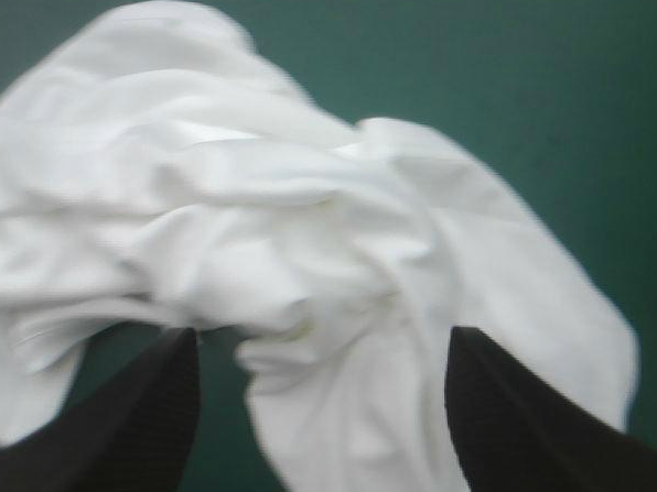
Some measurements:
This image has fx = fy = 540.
In the real scene, pixel (x=643, y=234) and pixel (x=77, y=364) are separated by 32.3 cm, point to point.
The straight-line distance between pixel (x=225, y=115) and pixel (x=375, y=161) is 9.0 cm.
Pixel (x=638, y=323) sits 30.8 cm from the camera.
The estimated depth of pixel (x=375, y=161) from the camera is 30.5 cm.
distance from pixel (x=344, y=309) to pixel (x=237, y=360) is roughly 6.5 cm
The camera depth at pixel (x=344, y=309) is 28.7 cm.
